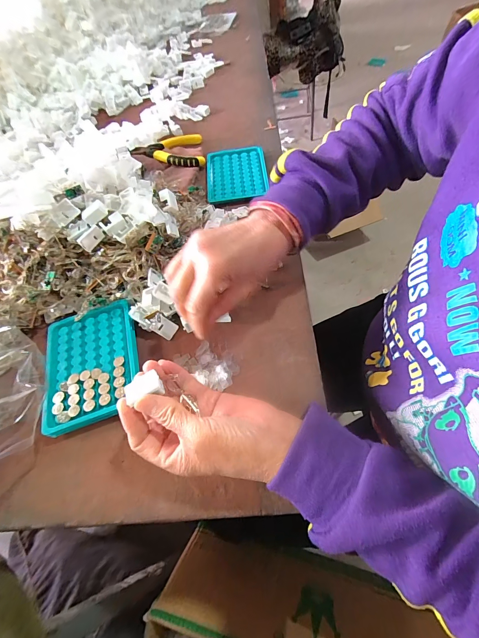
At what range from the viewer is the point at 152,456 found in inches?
9.39

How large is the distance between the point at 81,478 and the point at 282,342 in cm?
23.3

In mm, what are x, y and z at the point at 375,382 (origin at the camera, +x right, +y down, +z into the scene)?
(150, 70, 317)

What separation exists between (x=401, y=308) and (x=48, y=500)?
0.367m

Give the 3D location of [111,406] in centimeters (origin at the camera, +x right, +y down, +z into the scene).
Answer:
(-12.3, 8.5, 29.9)

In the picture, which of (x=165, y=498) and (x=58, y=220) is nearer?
(x=165, y=498)

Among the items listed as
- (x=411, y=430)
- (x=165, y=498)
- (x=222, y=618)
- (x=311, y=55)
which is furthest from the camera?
(x=311, y=55)

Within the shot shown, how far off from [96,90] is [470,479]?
91.3cm

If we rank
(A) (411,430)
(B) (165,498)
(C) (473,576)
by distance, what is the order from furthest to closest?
(B) (165,498)
(A) (411,430)
(C) (473,576)

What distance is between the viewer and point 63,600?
590mm

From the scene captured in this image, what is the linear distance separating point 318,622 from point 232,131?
0.804 m

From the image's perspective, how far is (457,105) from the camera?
0.213 metres

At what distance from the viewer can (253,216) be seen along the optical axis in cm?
27.4

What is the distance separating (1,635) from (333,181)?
0.539 m

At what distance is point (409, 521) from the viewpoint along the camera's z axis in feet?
0.615

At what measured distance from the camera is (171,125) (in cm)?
58.0

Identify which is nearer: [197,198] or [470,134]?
[470,134]

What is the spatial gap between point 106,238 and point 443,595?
0.431m

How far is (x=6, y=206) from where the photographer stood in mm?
330

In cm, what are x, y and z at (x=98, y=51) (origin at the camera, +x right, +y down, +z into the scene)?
(-33.8, -64.8, 73.1)

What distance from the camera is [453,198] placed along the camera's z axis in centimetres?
21.7

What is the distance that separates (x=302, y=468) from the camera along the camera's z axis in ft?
0.690

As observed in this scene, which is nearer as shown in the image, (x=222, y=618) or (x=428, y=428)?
(x=428, y=428)
